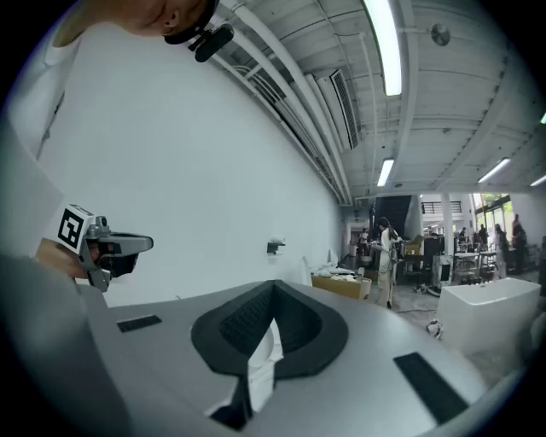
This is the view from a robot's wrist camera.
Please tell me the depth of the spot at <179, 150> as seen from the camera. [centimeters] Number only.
60.0
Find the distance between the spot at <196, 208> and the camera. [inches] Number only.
27.5
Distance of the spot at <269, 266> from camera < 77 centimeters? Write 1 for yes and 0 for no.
0
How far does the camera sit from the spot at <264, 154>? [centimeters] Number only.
122.0
